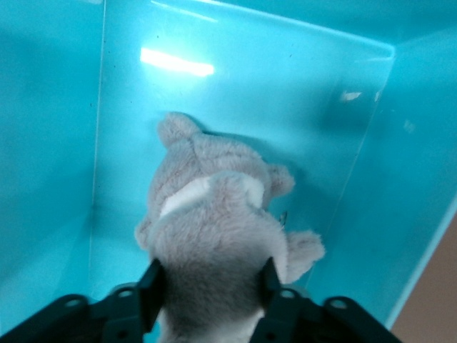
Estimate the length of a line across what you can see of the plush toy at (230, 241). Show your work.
Real size ~ 13.6 cm
Endpoints: (142, 222), (317, 260)
Size in the image = sqrt((317 - 142)**2 + (260 - 222)**2) = 179 px
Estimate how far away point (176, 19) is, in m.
0.20
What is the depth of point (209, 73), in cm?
21.4
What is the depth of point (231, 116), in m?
0.23
